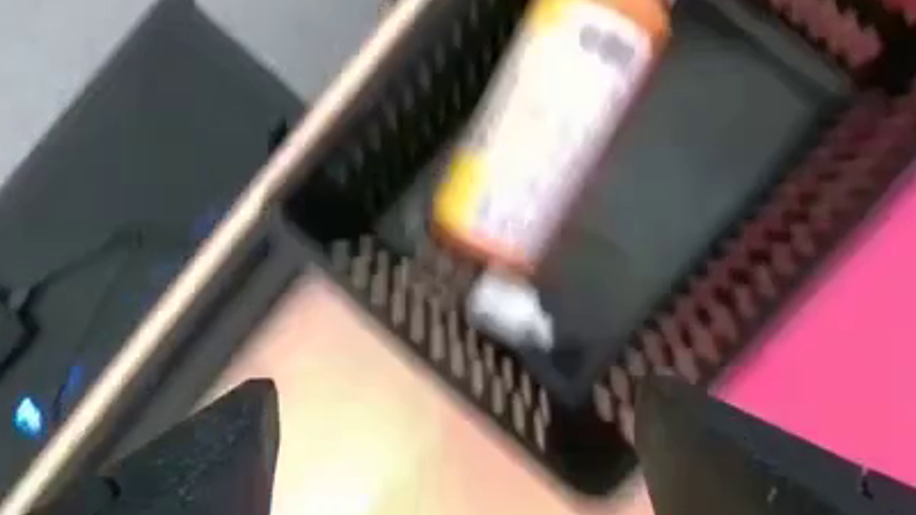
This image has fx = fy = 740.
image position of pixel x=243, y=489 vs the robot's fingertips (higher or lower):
lower
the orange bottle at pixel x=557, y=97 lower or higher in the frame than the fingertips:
higher
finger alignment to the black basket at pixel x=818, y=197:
right: 98 millimeters, then up: 10 millimeters
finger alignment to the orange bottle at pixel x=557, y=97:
right: 33 millimeters, then up: 33 millimeters
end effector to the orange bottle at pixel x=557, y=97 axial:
95 millimeters
